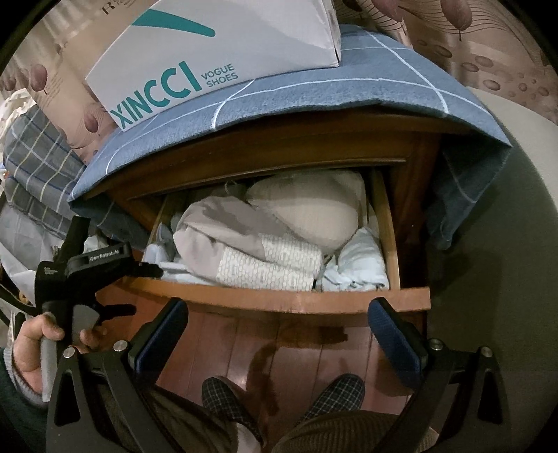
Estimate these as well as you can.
What distance separates pixel 427,93 from the camera? Answer in cm.
=> 7.6
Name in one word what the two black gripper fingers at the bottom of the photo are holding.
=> Nothing
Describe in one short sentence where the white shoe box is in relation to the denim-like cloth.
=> The white shoe box is on top of the denim-like cloth.
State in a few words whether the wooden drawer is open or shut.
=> Pulled open
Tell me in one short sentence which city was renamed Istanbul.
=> Constantinople is the city that was renamed Istanbul.
